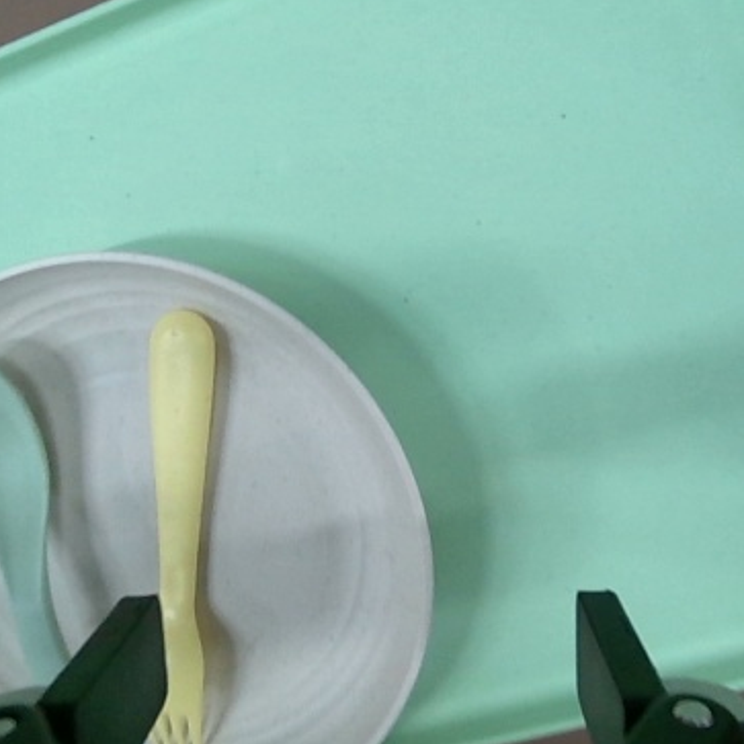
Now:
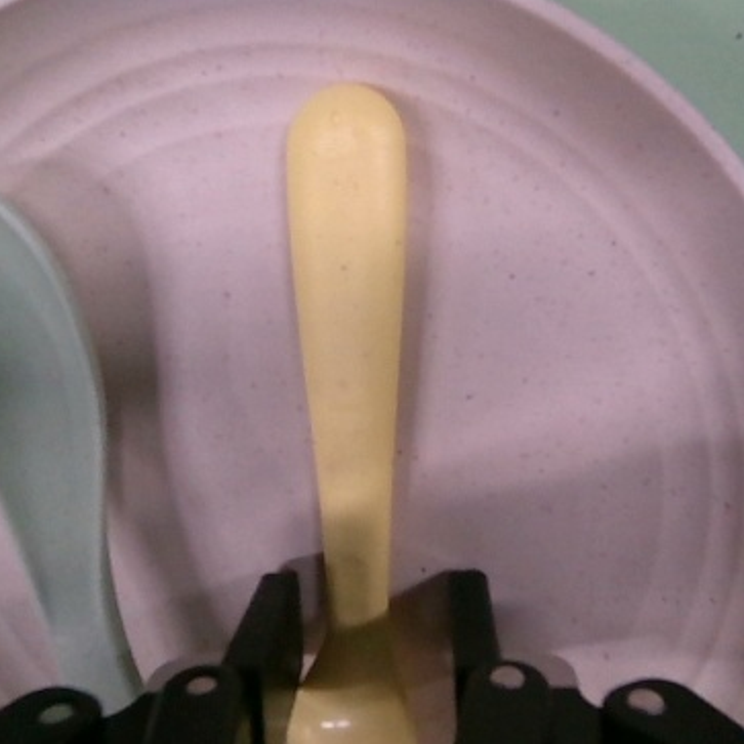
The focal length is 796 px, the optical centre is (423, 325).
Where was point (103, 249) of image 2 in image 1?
[53, 388]
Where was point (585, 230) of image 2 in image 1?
[317, 400]
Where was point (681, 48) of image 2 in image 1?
[372, 304]
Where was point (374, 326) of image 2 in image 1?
[194, 448]
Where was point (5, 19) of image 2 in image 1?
[0, 284]
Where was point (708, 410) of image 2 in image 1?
[386, 504]
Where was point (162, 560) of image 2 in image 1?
[81, 566]
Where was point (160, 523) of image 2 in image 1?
[81, 544]
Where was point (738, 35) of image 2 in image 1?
[403, 300]
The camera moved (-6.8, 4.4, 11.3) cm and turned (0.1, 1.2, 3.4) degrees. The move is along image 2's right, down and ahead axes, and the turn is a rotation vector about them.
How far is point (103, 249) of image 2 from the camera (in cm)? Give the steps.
In image 1: (53, 388)
Lens distortion: small
Corrected for the turn = (53, 388) rotated by (-0.1, -1.2, -3.4) degrees = (37, 413)
Parallax in y = 413 - 249 = 164 px
Pixels from centre = 413 - 325 = 88 px
Depth = (focal length · move down - pixels from centre · move ahead) / parallax = (796 · 4.4 - 88 · 11.3) / 164 = (3502.4 - 994.4) / 164 = 2508 / 164 = 15.3 cm
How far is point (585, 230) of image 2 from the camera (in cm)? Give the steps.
In image 1: (317, 400)
Lens distortion: small
Corrected for the turn = (317, 400) rotated by (-0.1, -1.2, -3.4) degrees = (305, 408)
Parallax in x = 305 - 585 = -280 px
Pixels from centre = 305 - 423 = -118 px
Depth = (focal length · move right - pixels from centre · move ahead) / parallax = (796 · (-6.8) - (-118) · 11.3) / (-280) = (-5412.8 - (-1333.4)) / (-280) = -4079.4 / (-280) = 14.6 cm
